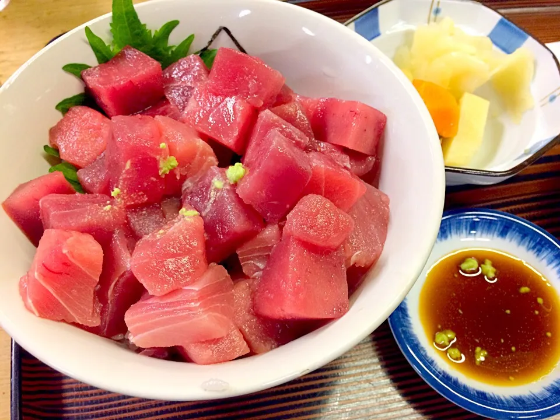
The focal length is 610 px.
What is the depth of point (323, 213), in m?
0.198
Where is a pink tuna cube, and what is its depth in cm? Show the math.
Position in the image: (184, 312)
Edge pixels: (130, 335), (232, 294)
Size in pixels = √((232 - 130)² + (335 - 294)²) = 110 px
Real size ≈ 3.4 cm
Depth = focal length · real size / size in pixels = 610 · 3.4 / 110 = 18.9 cm
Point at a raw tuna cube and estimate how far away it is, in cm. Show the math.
Position in the image: (116, 287)
Edge pixels: (112, 338), (121, 230)
Size in pixels = √((121 - 112)² + (338 - 230)²) = 108 px
Real size ≈ 3.6 cm
Depth = focal length · real size / size in pixels = 610 · 3.6 / 108 = 20.3 cm
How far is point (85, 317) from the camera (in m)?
0.198
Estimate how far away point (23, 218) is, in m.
0.216
